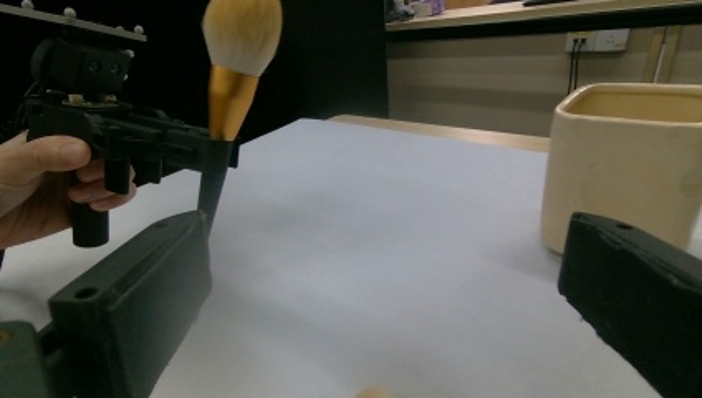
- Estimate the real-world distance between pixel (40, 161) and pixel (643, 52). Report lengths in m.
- Around 1.503 meters, point to point.
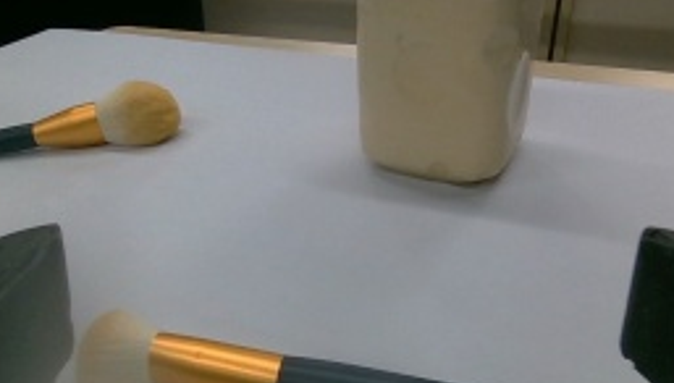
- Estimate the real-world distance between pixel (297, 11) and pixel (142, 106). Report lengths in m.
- Around 1.423 meters, point to point.
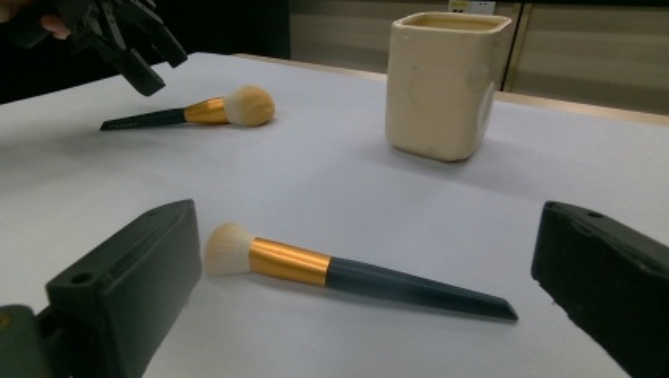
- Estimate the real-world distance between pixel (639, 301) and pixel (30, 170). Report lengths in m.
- Around 0.419 meters, point to point.
